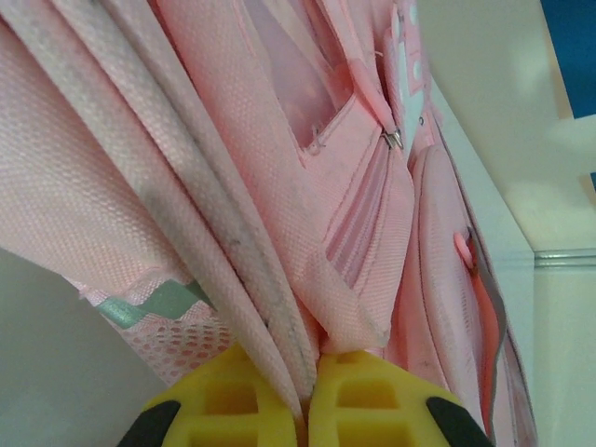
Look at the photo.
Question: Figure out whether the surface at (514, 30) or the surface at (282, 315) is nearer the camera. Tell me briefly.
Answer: Going with the surface at (282, 315).

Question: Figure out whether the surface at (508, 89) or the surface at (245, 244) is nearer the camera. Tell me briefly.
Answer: Going with the surface at (245, 244).

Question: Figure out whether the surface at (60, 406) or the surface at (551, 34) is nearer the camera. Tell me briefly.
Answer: Going with the surface at (60, 406).

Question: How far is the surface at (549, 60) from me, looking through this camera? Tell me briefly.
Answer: That's 422 mm.

